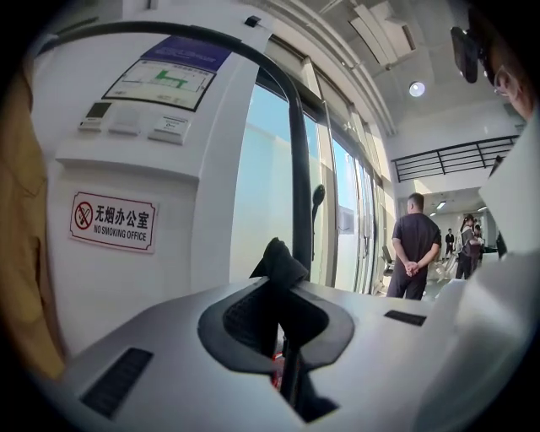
Say which is more distant from the camera: the spot at pixel (185, 187) or the spot at pixel (368, 275).
[A] the spot at pixel (368, 275)
[B] the spot at pixel (185, 187)
=> A
Say which is more distant from the camera: the spot at pixel (188, 271) or the spot at pixel (332, 113).
[A] the spot at pixel (188, 271)
[B] the spot at pixel (332, 113)
=> B
Say which is more distant from the camera: the spot at pixel (192, 174) or the spot at pixel (342, 272).
[A] the spot at pixel (192, 174)
[B] the spot at pixel (342, 272)
=> B
Please tell me the depth of the spot at pixel (186, 183) as seen from the camera.
[A] 26.7 centimeters
[B] 18.7 centimeters
=> A
What's the length of the vector from the spot at pixel (186, 183) to the spot at pixel (188, 271)?
[A] 81.7 centimeters
[B] 41.2 centimeters
[C] 20.8 centimeters
=> C
